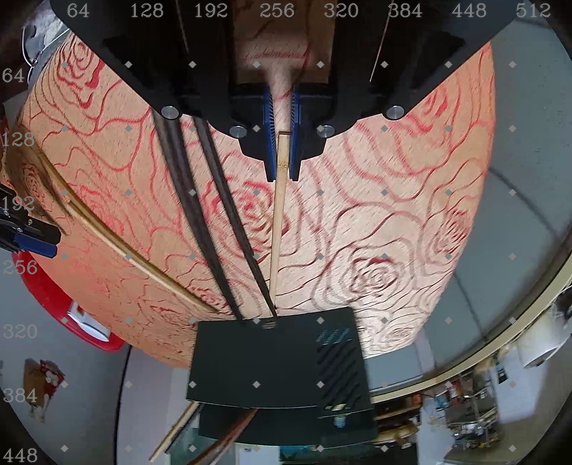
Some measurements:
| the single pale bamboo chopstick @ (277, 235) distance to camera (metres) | 0.168 |
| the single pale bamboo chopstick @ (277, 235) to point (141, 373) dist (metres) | 1.121 |
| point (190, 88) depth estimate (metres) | 0.063 |
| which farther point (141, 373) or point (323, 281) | point (141, 373) |
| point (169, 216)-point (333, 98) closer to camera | point (333, 98) |
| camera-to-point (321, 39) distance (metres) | 0.082 |
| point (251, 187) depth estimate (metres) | 0.140 |
